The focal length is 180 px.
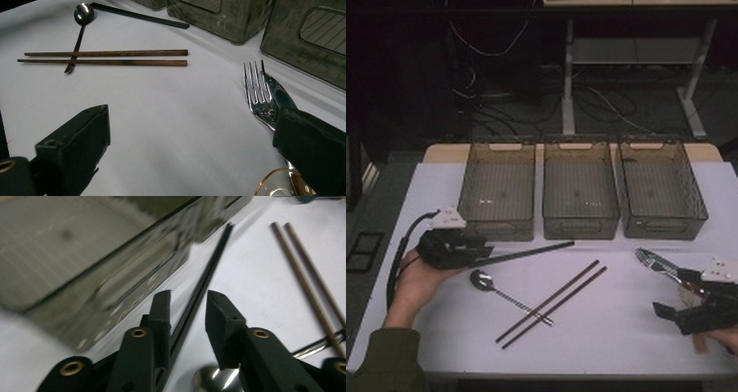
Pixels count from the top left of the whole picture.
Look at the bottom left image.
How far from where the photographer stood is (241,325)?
0.239 ft

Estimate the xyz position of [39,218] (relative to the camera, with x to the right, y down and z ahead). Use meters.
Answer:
(-0.166, -0.094, 0.219)

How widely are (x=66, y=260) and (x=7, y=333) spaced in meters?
0.085

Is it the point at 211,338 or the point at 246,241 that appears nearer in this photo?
the point at 211,338

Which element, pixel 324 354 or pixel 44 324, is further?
pixel 324 354

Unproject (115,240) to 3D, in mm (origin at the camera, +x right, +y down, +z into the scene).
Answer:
(-68, -63, 209)

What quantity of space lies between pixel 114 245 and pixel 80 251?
0.038 metres

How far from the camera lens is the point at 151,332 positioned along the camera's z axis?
0.070m

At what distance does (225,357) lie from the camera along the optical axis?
0.076 metres

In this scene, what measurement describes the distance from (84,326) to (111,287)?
0.066 metres

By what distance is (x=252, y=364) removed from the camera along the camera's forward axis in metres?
0.063

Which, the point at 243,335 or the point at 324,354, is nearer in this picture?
the point at 243,335

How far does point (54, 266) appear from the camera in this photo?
0.601ft

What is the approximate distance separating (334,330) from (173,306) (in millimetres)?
159

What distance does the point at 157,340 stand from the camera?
7.5 cm

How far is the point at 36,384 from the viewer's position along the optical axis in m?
0.129

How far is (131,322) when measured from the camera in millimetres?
161
